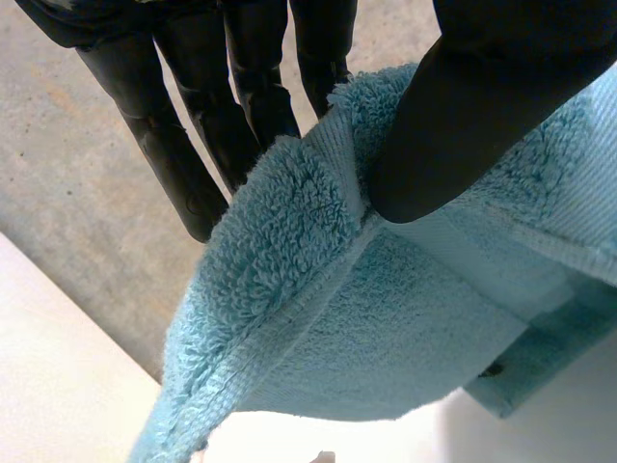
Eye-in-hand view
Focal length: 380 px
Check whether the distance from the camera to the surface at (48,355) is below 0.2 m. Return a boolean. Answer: false
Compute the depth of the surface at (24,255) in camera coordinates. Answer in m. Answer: 0.634 m
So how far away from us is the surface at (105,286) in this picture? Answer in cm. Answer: 66.5 cm
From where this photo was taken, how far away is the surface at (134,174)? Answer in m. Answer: 0.655 m
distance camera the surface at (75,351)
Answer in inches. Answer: 22.4 in
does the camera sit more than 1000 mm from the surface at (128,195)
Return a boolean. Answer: false
